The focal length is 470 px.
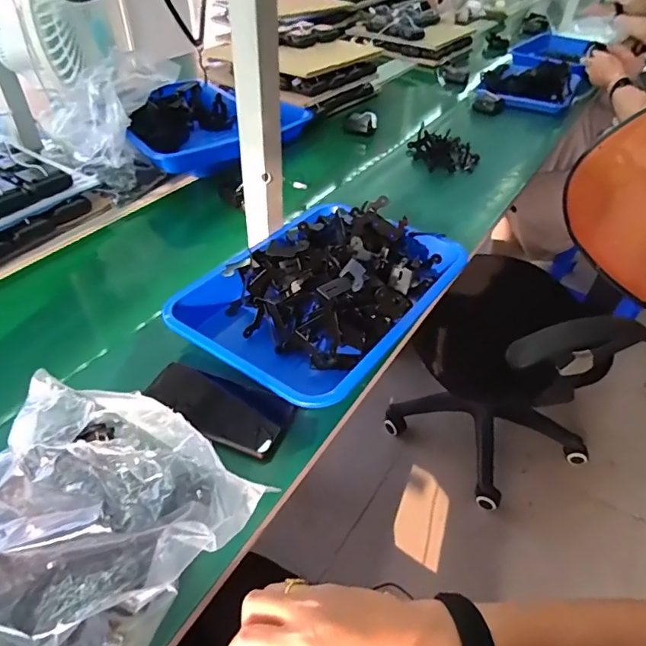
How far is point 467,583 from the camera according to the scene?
117.1 centimetres

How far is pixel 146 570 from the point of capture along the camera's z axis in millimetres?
381

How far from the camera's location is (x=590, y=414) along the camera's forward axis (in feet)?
4.525

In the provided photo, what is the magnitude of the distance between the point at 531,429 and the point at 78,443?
4.042ft

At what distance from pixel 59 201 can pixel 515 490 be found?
1242mm

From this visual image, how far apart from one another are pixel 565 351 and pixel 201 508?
706 millimetres

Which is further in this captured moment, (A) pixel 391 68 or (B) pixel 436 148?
(A) pixel 391 68

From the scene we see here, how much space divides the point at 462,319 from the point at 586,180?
43.9 cm

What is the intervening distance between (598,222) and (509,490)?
717 millimetres

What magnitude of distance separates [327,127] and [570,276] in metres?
1.141

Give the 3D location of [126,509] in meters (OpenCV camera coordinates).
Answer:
(-0.144, 0.136, 0.347)

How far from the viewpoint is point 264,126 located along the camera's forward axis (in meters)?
0.602

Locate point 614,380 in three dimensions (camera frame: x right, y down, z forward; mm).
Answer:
(914, 180, 1487)

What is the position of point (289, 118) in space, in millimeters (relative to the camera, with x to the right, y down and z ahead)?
(-77, -476, 1104)

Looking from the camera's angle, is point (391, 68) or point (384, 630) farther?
point (391, 68)

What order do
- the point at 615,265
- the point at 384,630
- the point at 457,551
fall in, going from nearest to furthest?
the point at 384,630 < the point at 615,265 < the point at 457,551

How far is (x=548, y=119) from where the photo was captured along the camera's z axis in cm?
131.6

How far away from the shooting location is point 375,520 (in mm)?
1282

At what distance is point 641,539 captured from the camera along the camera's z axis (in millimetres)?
1198

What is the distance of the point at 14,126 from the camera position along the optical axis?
0.947m

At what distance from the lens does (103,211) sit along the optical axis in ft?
2.680

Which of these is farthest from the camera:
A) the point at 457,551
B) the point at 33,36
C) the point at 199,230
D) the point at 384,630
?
the point at 457,551

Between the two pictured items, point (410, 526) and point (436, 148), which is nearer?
point (436, 148)
